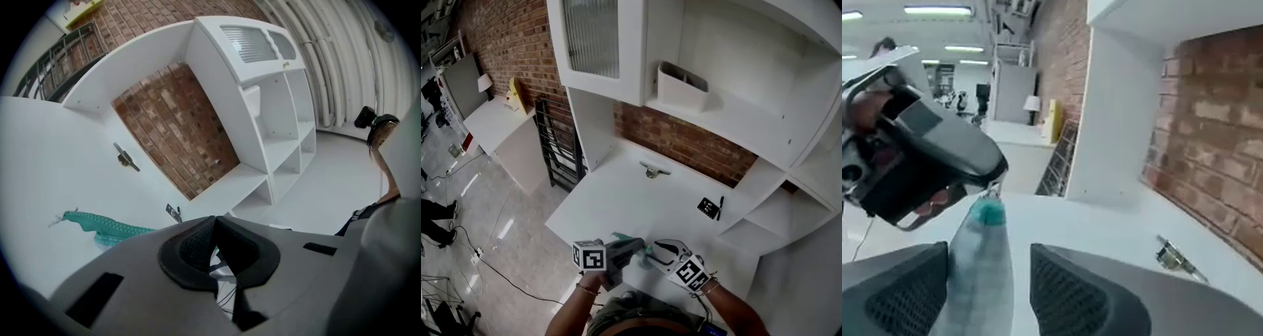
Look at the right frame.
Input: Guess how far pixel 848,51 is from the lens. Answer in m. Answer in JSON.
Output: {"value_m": 2.48}
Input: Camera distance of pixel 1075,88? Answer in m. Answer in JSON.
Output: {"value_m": 1.41}
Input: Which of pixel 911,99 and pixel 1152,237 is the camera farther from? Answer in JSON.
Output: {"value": "pixel 1152,237"}
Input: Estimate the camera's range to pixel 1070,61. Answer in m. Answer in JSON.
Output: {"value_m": 1.52}
